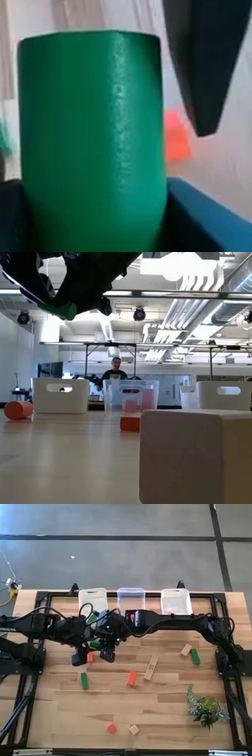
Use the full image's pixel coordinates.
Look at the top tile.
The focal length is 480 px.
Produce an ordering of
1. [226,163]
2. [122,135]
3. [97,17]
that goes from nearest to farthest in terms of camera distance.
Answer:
[122,135] < [226,163] < [97,17]

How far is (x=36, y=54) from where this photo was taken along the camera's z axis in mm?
93

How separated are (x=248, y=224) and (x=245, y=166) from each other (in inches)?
8.67

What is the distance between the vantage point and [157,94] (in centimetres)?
9.9

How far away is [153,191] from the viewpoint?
95mm

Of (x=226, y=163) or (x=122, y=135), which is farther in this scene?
(x=226, y=163)

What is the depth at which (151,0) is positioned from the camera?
342mm

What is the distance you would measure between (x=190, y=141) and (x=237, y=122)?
0.03m

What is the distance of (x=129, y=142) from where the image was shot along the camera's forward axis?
0.09 meters

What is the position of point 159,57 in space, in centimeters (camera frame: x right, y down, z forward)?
(0.6, -1.4, 10.0)

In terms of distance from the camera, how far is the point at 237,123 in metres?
0.31

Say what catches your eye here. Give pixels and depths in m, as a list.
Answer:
- green cylinder (92, 175): 0.090 m

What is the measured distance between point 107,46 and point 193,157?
0.715 ft

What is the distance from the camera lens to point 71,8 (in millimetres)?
342

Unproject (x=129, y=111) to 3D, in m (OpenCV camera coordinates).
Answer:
(0.000, -0.003, 0.093)

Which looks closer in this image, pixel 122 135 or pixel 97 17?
pixel 122 135

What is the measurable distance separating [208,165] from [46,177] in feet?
0.72

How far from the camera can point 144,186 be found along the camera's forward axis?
0.307ft
